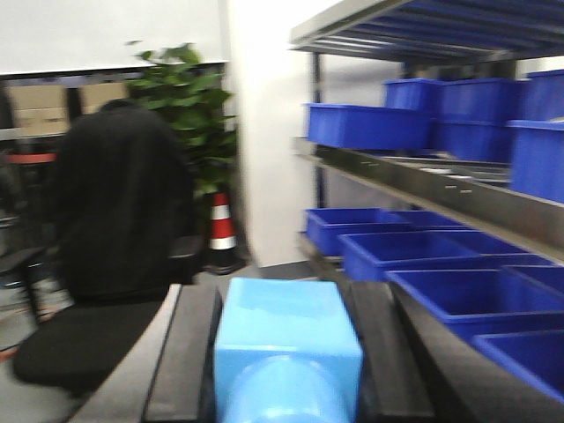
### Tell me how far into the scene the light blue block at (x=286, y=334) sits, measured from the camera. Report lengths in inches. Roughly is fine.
4 in

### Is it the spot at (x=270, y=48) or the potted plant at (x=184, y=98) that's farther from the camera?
the potted plant at (x=184, y=98)

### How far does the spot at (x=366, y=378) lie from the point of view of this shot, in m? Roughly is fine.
0.08 m

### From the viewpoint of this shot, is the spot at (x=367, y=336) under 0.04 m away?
no

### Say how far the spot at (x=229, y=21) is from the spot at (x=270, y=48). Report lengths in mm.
570 mm

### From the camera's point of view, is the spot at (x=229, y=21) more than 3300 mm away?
no

